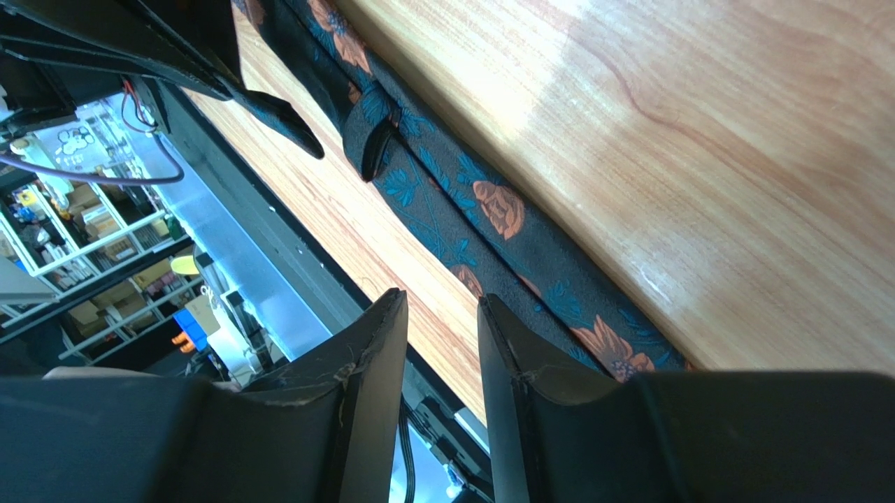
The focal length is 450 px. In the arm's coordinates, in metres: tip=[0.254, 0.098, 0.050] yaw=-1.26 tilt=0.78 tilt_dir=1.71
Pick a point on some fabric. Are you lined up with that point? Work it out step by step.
Fabric: pixel (483, 229)
Where the gripper would land if it went straight down: (502, 252)
Error right in the picture: about -0.010 m
Error up in the picture: about 0.004 m
Picture right, in the arm's axes = (cos(yaw), sin(yaw)) = (cos(-1.26), sin(-1.26)) = (0.306, -0.952)
Picture up, in the arm's axes = (-sin(yaw), cos(yaw)) = (0.952, 0.306)
Move = error right * picture right + error up * picture up = -0.010 * (0.306, -0.952) + 0.004 * (0.952, 0.306) = (0.001, 0.011) m
Target = tip + move = (0.254, 0.098) + (0.001, 0.011) = (0.255, 0.109) m
Length of the move = sqrt(0.001^2 + 0.011^2) = 0.011 m
Lined up (within 0.02 m)? 0.011 < 0.02, so yes
